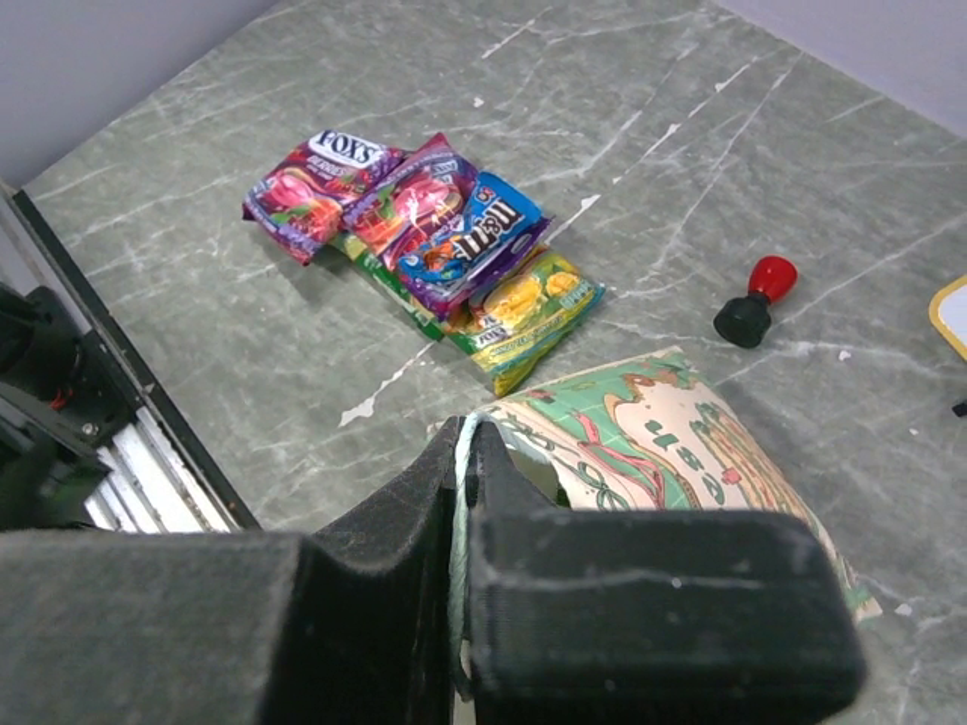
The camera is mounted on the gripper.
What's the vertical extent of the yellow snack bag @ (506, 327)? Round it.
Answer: About 4 centimetres
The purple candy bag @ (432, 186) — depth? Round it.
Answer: About 53 centimetres
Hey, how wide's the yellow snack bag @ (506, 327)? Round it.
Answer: About 7 centimetres
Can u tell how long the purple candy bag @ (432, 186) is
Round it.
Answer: About 12 centimetres
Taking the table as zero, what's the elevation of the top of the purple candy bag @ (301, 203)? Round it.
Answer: About 5 centimetres
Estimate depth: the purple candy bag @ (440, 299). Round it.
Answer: About 49 centimetres
